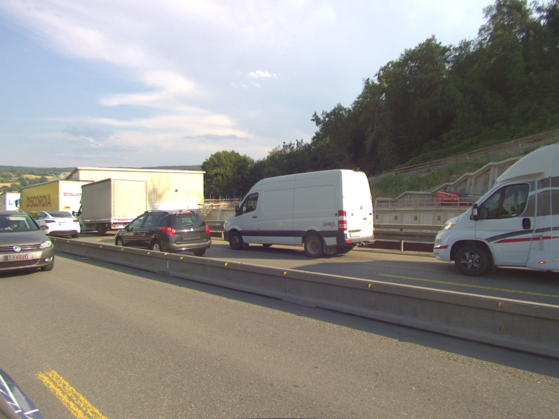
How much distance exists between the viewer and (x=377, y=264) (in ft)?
30.6

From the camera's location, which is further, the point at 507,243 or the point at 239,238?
the point at 239,238

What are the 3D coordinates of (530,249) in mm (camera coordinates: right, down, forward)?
(5019, 775, 6957)

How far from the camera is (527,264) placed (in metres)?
6.99

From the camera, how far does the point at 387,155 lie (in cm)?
7731

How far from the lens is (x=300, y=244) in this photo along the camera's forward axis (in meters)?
11.1

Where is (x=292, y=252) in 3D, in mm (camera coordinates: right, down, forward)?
(457, 1480, 12303)

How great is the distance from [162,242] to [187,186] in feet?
215

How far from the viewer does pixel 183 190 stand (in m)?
73.4

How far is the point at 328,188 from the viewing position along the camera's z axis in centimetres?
1044

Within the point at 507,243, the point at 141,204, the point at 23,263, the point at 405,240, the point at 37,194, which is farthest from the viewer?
the point at 37,194

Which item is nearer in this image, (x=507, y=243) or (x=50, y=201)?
(x=507, y=243)

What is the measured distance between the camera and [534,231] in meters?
6.91

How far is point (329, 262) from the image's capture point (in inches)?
397

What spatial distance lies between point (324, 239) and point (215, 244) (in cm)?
339

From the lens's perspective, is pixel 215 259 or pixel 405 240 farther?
pixel 405 240

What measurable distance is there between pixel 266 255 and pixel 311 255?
175 cm

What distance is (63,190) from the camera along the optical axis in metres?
26.8

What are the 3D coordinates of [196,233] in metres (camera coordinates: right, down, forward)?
(-2.45, 0.68, 10.35)

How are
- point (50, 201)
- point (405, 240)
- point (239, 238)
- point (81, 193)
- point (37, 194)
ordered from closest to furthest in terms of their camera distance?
1. point (405, 240)
2. point (239, 238)
3. point (81, 193)
4. point (50, 201)
5. point (37, 194)

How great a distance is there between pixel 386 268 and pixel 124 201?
676 inches

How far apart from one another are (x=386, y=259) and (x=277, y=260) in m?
3.27

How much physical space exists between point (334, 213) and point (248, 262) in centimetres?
289
